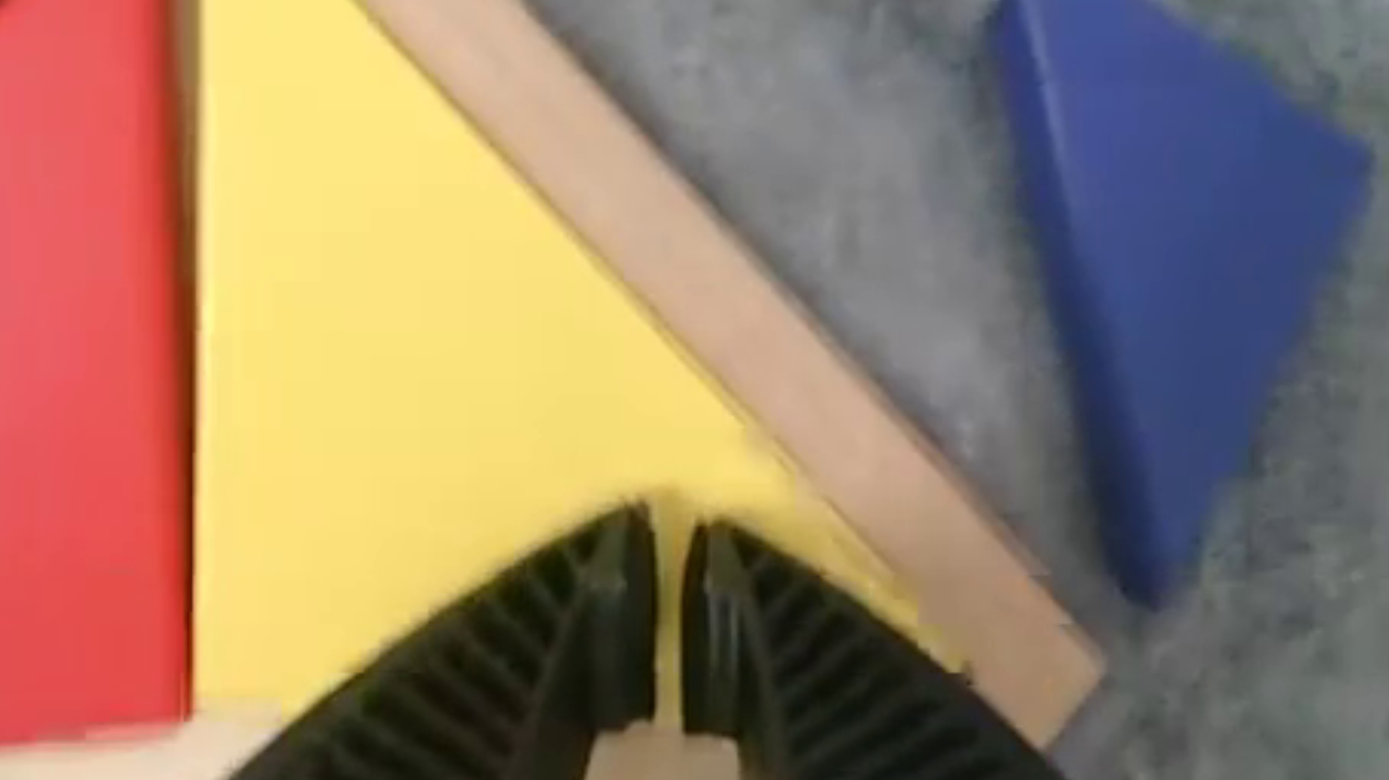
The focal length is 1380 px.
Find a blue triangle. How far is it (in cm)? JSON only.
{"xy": [1170, 240], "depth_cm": 13.1}
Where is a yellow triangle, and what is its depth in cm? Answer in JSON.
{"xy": [432, 331], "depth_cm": 12.1}
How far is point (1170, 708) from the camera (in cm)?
14.5
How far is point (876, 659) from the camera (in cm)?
10.9
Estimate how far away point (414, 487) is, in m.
0.122
